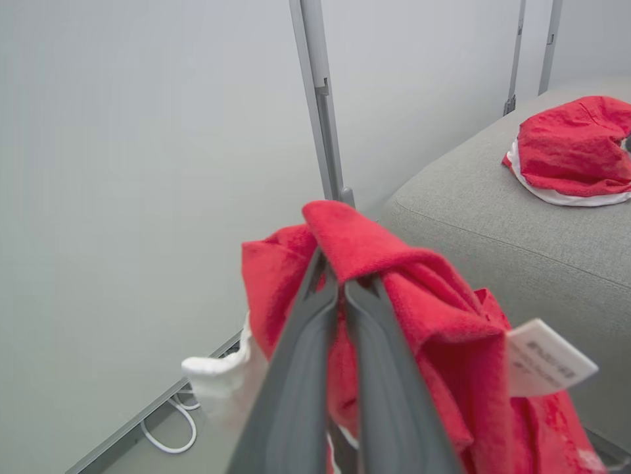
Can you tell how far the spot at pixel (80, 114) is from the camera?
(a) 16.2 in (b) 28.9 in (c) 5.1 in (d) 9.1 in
a
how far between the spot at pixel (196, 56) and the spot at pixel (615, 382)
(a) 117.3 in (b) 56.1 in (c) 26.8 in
c
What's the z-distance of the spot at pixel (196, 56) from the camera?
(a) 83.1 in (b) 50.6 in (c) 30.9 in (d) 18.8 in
d
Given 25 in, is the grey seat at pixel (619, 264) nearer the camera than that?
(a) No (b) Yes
b
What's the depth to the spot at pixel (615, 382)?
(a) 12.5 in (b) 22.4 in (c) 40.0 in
a
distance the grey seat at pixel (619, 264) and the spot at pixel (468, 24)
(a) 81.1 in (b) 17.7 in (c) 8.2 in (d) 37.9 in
d
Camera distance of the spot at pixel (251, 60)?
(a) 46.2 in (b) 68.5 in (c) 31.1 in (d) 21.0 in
d
